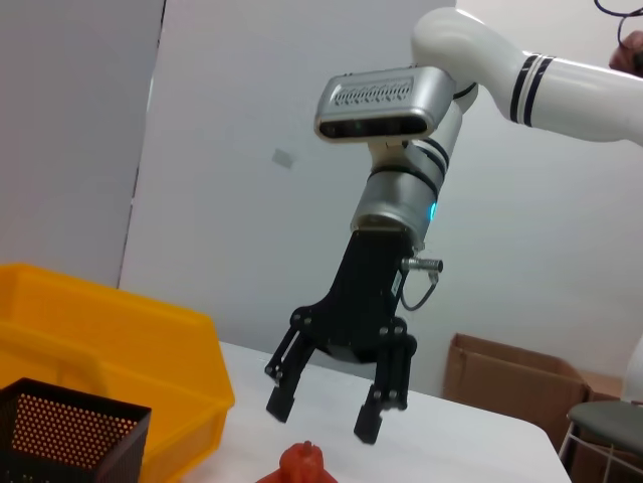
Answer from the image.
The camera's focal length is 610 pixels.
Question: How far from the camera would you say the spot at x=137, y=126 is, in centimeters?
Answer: I'd estimate 83.8 centimeters.

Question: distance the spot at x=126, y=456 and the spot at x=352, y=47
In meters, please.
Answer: Estimated: 0.706 meters.

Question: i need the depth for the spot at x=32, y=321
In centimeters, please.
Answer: 51.6 centimeters.

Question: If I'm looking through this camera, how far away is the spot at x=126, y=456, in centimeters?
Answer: It's roughly 28.9 centimeters from the lens.

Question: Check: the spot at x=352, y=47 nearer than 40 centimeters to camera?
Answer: Nope.

